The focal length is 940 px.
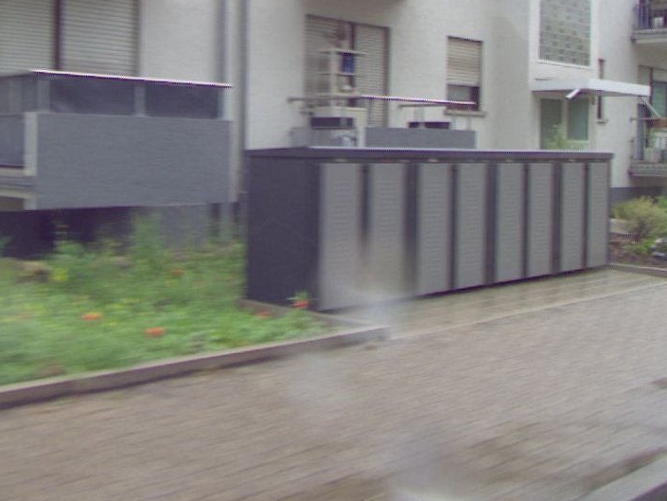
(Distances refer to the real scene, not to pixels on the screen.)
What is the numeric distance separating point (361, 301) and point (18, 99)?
3797 mm

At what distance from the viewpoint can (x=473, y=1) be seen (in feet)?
54.7

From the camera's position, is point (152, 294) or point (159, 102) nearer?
point (152, 294)

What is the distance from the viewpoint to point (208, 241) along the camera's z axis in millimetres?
12105

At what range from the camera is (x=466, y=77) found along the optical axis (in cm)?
1686

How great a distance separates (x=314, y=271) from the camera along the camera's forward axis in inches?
314

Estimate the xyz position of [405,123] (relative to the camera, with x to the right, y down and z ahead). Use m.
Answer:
(0.95, -1.68, 13.22)

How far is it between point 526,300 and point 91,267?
4.15 m

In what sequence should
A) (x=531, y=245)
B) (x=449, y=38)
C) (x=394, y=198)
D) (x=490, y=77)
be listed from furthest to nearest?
(x=490, y=77) → (x=449, y=38) → (x=531, y=245) → (x=394, y=198)

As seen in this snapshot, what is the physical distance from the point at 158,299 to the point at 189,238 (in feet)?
7.10

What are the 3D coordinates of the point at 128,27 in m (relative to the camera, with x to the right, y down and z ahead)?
(-2.48, -2.60, 11.05)

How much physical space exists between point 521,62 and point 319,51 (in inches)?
196

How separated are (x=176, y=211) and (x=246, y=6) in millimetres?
2835

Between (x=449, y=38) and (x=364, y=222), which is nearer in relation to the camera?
(x=364, y=222)

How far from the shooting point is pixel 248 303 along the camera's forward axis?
8.08 meters

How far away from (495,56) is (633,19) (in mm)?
5629

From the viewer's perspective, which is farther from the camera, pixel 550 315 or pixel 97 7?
pixel 97 7

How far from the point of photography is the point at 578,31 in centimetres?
1844

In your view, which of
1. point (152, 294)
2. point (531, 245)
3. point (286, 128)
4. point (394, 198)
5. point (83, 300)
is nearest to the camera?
point (83, 300)

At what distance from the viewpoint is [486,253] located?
32.9ft

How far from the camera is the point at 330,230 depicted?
805cm

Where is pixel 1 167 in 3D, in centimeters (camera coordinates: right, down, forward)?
(-342, -80, 929)

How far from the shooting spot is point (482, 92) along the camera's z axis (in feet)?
56.8
